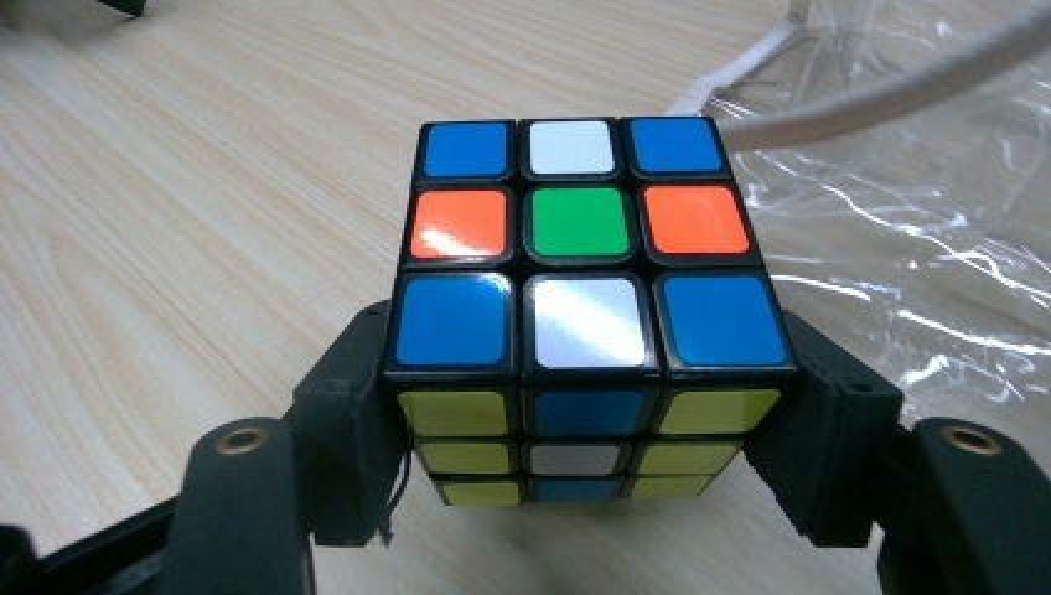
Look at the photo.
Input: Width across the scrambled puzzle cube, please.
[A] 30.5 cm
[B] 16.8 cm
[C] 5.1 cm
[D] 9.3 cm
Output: C
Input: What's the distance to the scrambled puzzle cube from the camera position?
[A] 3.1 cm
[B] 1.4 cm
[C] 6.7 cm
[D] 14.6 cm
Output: C
